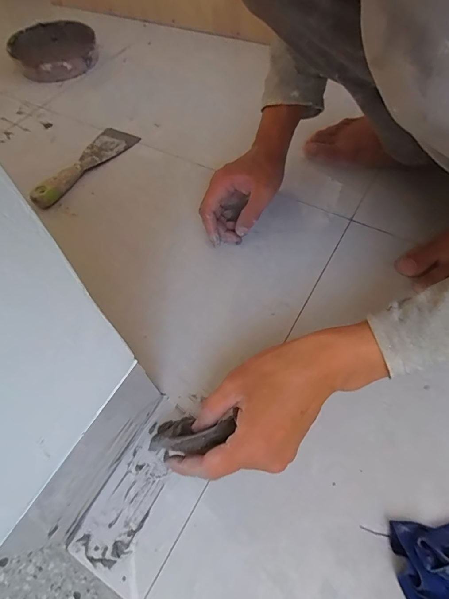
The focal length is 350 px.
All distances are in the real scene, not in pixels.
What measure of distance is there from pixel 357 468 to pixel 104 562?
9.13 inches

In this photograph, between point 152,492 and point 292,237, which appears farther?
point 292,237

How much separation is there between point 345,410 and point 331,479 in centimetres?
6.5

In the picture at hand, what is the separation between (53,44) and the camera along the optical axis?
0.776 m

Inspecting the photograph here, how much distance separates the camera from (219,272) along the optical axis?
0.439 metres

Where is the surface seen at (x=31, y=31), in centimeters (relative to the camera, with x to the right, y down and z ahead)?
(-40.8, -56.5, 73.2)

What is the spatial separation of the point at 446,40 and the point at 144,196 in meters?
0.441

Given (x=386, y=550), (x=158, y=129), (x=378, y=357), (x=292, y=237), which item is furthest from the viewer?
(x=158, y=129)

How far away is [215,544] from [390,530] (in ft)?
0.478

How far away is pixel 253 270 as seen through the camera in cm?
43.5

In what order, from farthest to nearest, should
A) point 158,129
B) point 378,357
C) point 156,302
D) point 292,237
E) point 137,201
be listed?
point 158,129, point 137,201, point 292,237, point 156,302, point 378,357

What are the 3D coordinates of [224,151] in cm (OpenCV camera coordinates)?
(0.0, -24.5, 57.7)

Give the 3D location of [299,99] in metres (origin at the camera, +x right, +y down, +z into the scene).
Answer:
(0.090, -0.239, 0.415)

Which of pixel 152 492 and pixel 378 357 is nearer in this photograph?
pixel 378 357

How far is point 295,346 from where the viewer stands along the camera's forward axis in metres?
0.274

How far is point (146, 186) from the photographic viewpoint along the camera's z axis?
0.534 meters

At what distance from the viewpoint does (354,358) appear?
0.851ft

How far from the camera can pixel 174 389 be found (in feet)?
1.187

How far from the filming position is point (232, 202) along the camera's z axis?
0.467 meters

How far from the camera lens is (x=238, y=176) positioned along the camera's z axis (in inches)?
16.64

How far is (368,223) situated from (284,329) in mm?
200

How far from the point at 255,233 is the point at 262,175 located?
0.077m

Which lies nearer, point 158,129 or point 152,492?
point 152,492
